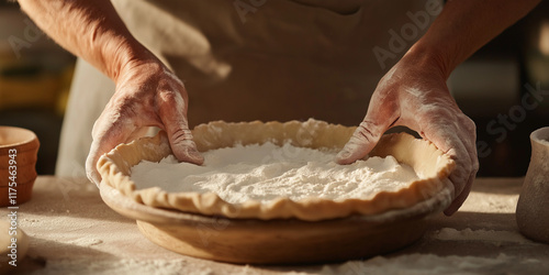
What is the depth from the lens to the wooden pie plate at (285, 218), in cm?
89.3
